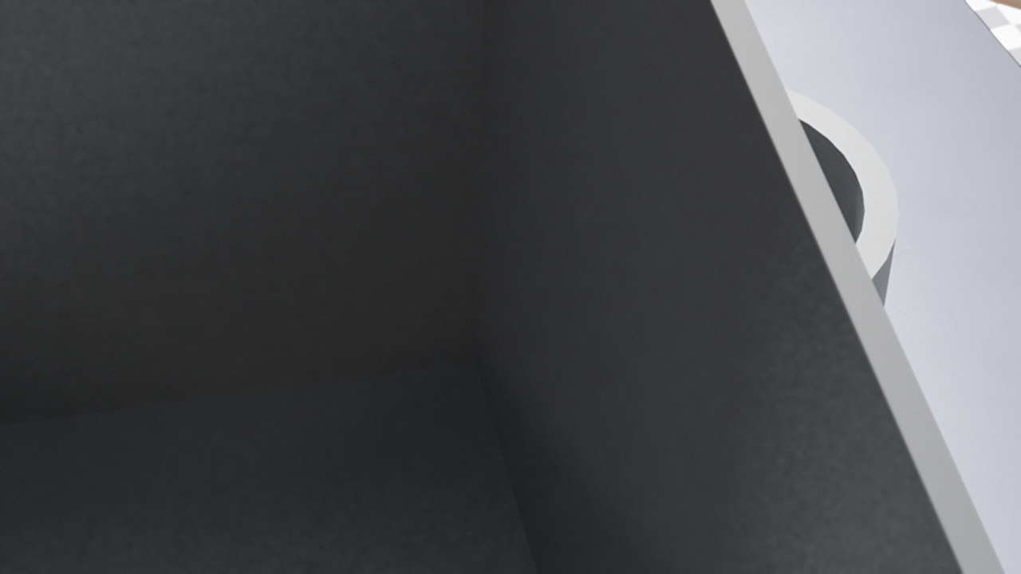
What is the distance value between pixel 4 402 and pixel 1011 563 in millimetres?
229

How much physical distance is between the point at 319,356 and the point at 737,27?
0.262 metres

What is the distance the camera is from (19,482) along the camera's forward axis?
61.0 cm

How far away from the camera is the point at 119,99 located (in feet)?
1.857

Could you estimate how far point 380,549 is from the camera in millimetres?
598

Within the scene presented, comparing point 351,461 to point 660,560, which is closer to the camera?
point 660,560

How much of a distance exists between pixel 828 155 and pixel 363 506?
0.137 m

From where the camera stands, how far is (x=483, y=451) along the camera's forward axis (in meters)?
0.621

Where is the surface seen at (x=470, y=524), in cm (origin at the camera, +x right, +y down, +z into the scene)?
(-0.9, 5.3, 60.4)

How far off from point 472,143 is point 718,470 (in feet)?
0.621

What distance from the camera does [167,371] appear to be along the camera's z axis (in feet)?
2.042

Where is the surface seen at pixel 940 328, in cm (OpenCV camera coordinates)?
(10.4, 1.0, 65.9)

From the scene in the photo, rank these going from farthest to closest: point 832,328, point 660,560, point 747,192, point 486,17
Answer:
point 486,17 > point 660,560 > point 747,192 > point 832,328

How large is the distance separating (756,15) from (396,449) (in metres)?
0.193

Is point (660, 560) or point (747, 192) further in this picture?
point (660, 560)

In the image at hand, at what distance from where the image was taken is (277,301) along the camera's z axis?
615mm

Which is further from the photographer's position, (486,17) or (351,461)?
(351,461)

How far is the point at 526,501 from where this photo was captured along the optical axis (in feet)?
1.957

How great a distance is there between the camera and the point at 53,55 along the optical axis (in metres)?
0.555

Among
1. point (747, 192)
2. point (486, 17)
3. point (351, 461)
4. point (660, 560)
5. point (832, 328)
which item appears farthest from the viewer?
point (351, 461)

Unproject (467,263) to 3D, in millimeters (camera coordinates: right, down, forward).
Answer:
(-10, -5, 619)

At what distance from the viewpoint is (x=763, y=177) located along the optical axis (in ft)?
1.223

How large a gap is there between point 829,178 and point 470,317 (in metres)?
0.091
